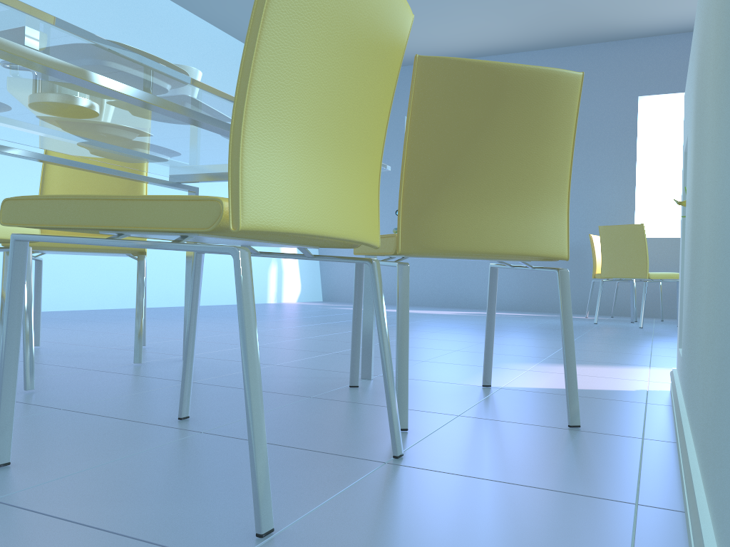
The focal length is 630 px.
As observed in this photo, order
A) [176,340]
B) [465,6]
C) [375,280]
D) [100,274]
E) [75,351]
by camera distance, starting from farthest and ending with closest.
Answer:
[465,6] → [100,274] → [176,340] → [75,351] → [375,280]

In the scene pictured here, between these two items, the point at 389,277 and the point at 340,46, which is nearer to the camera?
the point at 340,46

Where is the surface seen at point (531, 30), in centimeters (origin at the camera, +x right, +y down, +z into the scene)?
(146, -214, 556)

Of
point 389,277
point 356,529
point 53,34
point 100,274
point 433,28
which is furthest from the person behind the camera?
point 389,277

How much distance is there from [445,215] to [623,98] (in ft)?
17.1

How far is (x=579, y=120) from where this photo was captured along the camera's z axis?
5862 millimetres

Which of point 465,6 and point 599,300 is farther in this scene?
point 465,6

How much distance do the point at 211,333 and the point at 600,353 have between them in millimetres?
1704

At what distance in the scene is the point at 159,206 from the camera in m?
0.75

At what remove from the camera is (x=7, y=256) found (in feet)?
5.89

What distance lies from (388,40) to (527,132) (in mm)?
424

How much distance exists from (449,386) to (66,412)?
0.92 metres

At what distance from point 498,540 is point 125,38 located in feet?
16.0

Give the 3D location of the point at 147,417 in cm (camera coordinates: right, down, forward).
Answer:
(-42, 28, 122)

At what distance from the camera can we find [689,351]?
1067mm

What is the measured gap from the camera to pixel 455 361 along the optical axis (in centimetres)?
219

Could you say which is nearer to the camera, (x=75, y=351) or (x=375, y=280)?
(x=375, y=280)

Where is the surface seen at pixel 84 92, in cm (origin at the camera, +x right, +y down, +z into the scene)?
(-47, -30, 106)

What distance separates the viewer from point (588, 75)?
19.2 feet

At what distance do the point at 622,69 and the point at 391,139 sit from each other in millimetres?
2302

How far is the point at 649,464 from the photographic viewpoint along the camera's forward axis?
101cm

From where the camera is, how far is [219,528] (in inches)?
27.5

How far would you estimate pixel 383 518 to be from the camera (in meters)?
0.74
